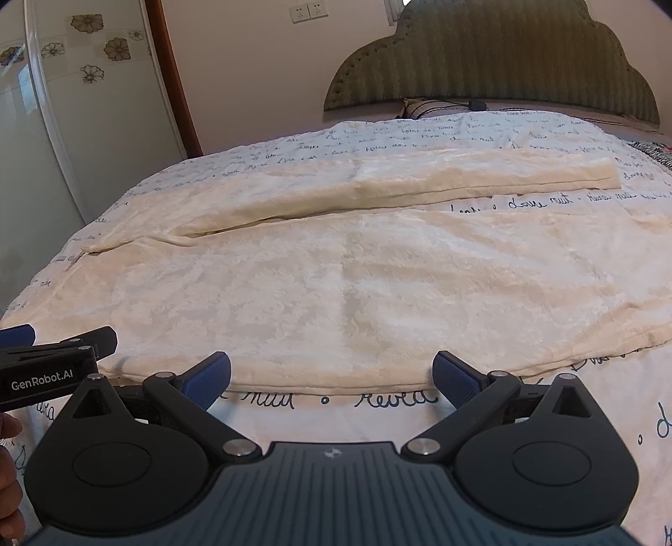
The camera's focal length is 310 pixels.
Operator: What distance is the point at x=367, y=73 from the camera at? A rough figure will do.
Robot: about 1233mm
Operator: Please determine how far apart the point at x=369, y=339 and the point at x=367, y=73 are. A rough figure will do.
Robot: about 1457mm
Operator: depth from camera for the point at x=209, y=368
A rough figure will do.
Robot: about 115mm
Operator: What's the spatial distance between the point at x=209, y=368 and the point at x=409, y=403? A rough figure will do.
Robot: about 108mm
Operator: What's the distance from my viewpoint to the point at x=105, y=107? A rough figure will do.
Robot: about 908mm
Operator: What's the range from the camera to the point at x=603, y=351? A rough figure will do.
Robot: about 146mm
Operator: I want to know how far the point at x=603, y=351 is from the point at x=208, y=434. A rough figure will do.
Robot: about 221mm
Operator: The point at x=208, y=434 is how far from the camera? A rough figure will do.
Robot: about 62mm
